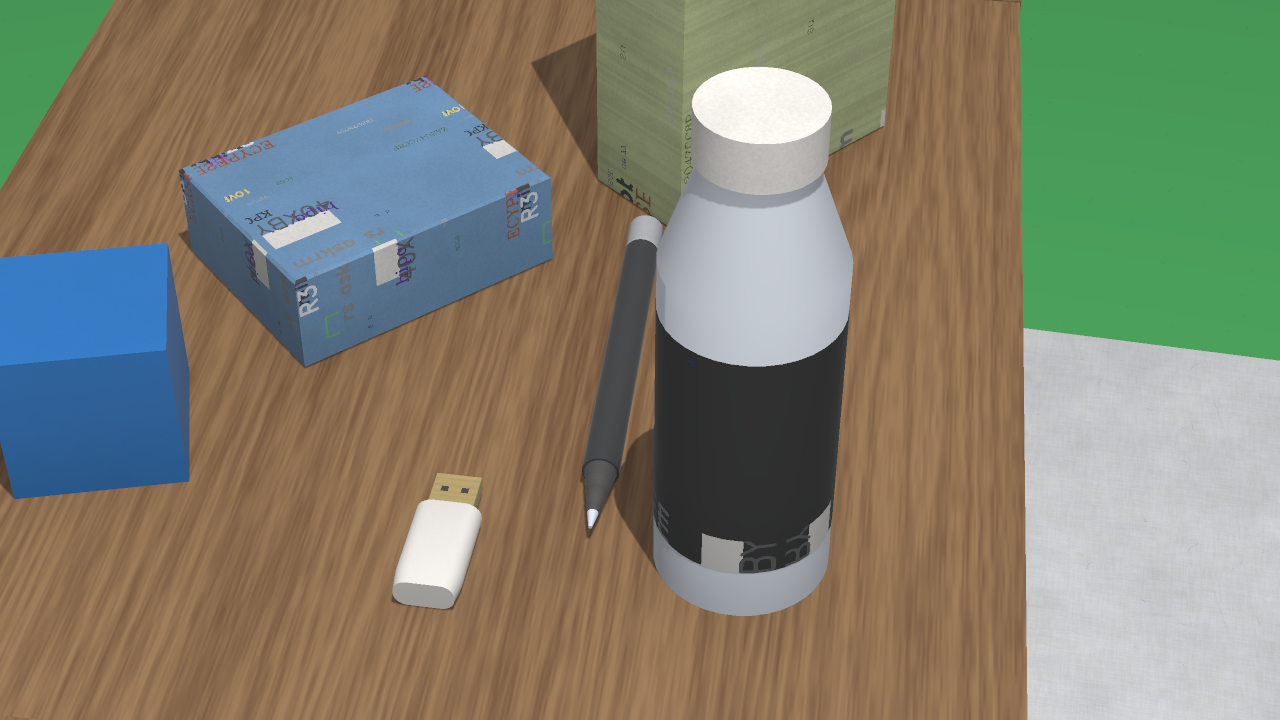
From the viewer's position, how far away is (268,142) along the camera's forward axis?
63.9 cm

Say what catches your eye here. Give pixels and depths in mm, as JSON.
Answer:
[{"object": "bottle", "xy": [750, 349], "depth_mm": 482}, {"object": "pen", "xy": [620, 364], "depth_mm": 595}]

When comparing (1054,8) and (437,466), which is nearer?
(437,466)

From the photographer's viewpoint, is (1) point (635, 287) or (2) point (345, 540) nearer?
(2) point (345, 540)

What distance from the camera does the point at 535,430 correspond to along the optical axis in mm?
589

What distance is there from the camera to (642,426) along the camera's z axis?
1.936 ft

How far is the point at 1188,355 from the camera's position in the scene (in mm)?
1310

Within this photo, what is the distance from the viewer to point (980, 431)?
58.9 centimetres

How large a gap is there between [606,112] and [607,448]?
132mm

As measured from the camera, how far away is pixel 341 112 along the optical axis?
0.65 m

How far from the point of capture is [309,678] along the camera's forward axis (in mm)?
520

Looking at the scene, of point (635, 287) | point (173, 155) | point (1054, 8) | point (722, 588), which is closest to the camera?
point (722, 588)

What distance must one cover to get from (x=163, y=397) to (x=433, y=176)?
0.374 ft

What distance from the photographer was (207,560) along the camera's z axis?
1.806 ft

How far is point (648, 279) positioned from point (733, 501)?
129 millimetres

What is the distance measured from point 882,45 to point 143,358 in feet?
0.85

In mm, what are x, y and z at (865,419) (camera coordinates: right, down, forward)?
(61, 16, 593)

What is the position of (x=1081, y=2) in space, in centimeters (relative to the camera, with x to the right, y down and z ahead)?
(69.1, -55.9, 341.1)
